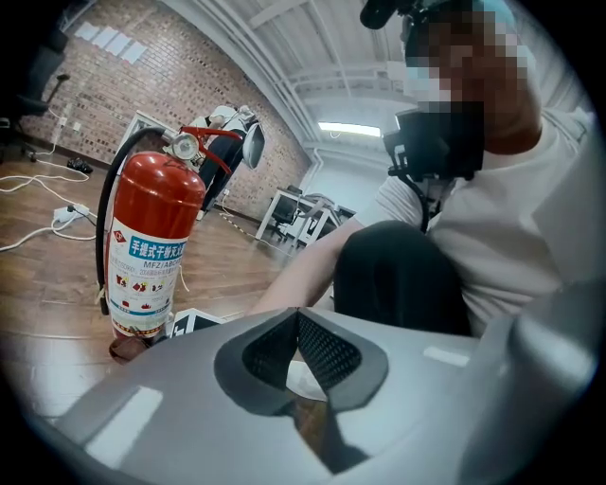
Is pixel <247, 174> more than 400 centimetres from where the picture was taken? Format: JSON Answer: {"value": false}
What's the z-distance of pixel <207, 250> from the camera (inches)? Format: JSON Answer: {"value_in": 27.7}
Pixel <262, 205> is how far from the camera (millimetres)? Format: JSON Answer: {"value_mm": 2811}
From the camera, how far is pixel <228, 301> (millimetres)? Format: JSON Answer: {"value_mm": 445}
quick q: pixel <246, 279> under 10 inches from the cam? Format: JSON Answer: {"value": false}
